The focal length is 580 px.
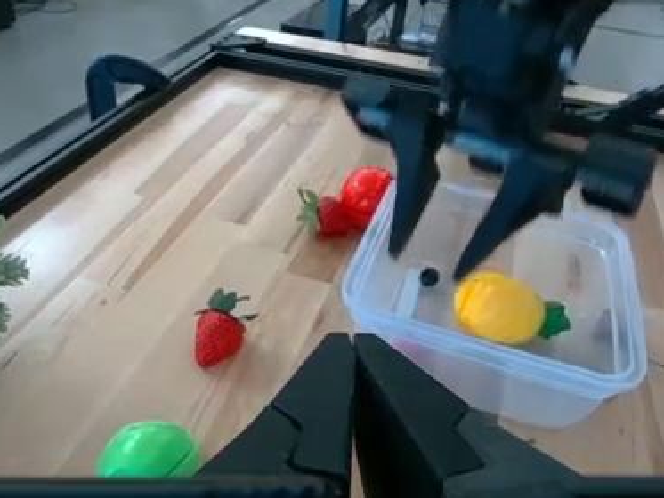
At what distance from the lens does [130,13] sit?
12.389 ft

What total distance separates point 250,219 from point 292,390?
431 mm

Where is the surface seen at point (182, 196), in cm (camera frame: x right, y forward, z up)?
(-13.6, 52.1, 4.8)

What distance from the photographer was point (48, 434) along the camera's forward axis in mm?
313

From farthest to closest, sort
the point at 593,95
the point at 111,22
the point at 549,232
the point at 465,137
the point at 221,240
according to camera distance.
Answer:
the point at 111,22, the point at 593,95, the point at 549,232, the point at 221,240, the point at 465,137

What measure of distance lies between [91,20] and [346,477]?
163.20 inches

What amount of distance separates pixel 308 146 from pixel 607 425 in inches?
15.51

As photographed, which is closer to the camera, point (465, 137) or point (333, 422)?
point (333, 422)

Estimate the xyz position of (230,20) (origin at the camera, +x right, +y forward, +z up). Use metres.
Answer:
(-0.670, 3.786, 1.500)

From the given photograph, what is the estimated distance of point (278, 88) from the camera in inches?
29.19

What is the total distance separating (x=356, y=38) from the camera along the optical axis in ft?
6.76

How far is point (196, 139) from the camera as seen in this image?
0.61 meters

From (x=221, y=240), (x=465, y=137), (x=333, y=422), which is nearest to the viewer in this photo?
(x=333, y=422)

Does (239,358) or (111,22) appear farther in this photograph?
(111,22)

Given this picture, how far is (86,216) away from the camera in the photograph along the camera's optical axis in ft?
1.58

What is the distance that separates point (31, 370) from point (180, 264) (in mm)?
135

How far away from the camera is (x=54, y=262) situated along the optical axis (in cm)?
43.0

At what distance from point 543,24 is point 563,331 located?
0.718 feet

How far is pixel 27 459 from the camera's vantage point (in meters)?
0.30

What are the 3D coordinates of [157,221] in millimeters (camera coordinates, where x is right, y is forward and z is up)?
(-149, 486, 23)

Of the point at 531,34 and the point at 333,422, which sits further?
the point at 531,34

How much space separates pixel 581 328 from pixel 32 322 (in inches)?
15.09

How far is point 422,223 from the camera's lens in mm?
519
